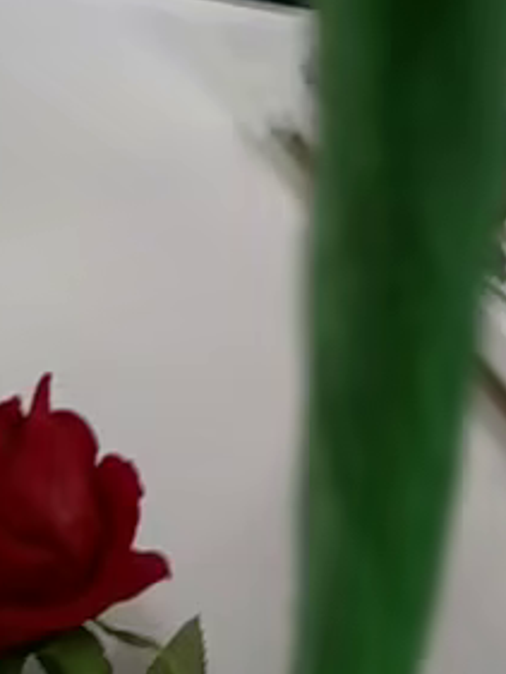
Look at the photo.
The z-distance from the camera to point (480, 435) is 22.2 inches.
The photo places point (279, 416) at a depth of 17.1 inches.
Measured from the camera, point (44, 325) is 14.5 inches away.
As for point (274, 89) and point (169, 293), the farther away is point (274, 89).
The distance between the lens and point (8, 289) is 14.5 inches.
